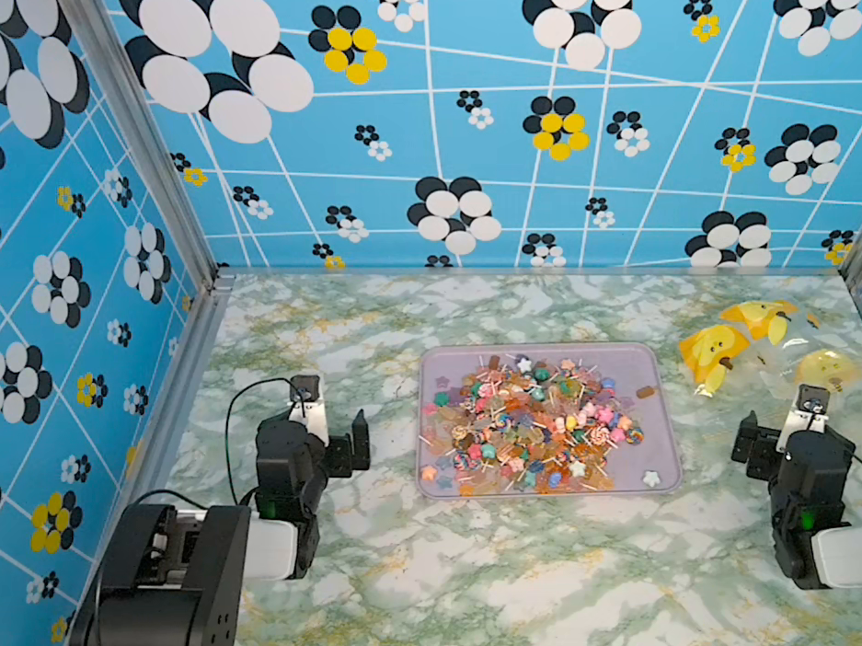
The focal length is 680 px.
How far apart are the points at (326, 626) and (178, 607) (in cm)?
41.9
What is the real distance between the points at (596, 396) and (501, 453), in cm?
17.7
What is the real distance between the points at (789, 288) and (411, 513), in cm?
76.9
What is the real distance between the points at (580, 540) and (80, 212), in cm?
80.4
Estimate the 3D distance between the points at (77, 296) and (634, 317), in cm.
84.0
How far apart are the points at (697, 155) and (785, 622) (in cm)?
69.2
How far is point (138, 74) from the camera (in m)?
0.974
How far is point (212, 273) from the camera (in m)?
1.253
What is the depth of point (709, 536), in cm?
92.1
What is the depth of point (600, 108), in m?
1.027
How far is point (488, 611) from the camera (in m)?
0.857
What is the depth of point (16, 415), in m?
0.790
